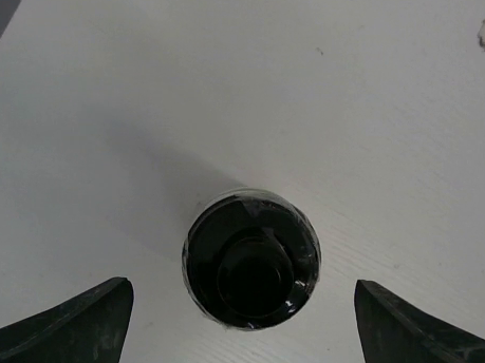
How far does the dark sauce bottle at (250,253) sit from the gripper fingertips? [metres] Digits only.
0.020
